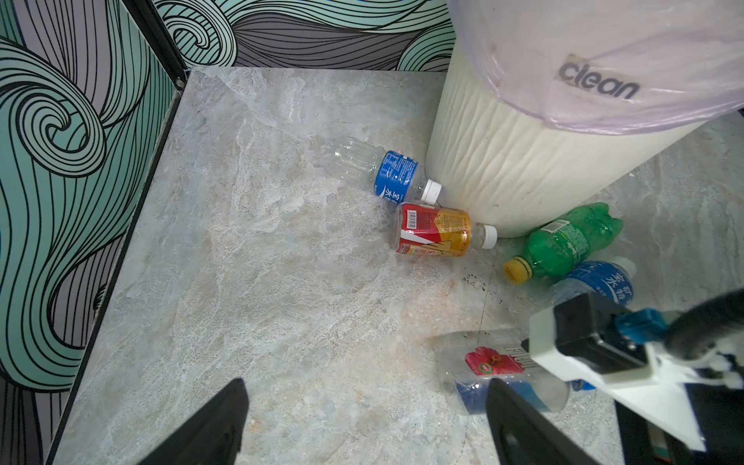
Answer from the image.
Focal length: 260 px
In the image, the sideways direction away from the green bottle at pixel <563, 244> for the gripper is left.
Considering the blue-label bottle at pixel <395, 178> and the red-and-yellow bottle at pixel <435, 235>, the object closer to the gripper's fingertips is the red-and-yellow bottle.
